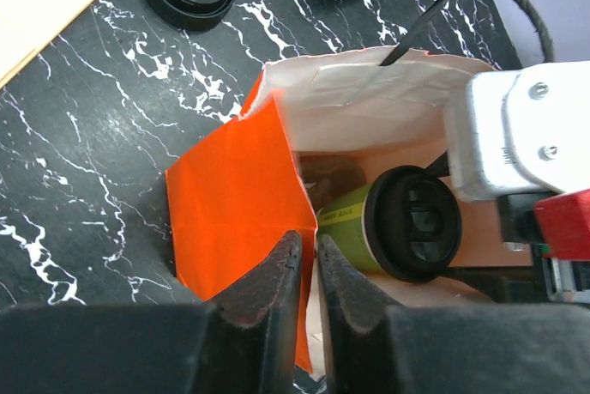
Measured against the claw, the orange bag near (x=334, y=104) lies right.
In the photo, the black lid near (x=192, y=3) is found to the left of the gripper.
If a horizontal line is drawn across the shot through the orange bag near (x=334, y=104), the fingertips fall below it.
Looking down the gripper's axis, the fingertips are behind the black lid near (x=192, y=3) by 0.268m.
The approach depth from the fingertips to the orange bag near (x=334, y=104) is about 0.121m.
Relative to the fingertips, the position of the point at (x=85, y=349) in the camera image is lower.
